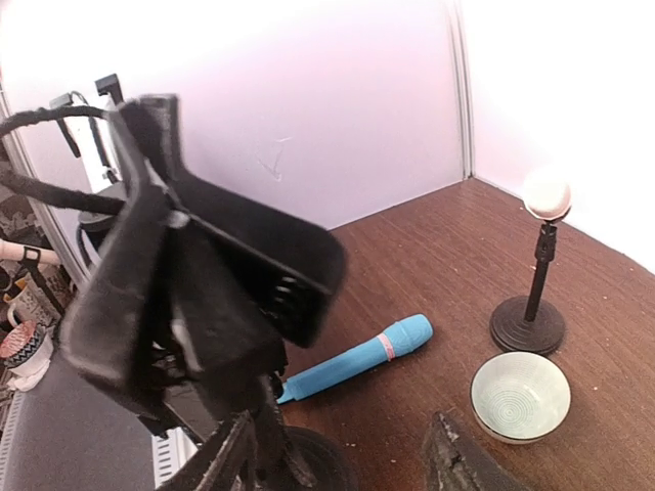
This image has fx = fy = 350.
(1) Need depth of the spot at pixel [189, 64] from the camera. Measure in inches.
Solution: approx. 22.2 inches
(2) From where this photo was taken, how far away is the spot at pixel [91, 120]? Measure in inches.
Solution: approx. 11.7 inches
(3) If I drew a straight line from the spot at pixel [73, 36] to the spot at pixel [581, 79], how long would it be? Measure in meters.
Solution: approx. 0.953 meters
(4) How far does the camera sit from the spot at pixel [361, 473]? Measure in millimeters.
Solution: approx. 317 millimeters
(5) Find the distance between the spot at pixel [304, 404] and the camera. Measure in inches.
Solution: approx. 16.2 inches
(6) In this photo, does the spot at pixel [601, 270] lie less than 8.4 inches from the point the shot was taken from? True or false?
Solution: false
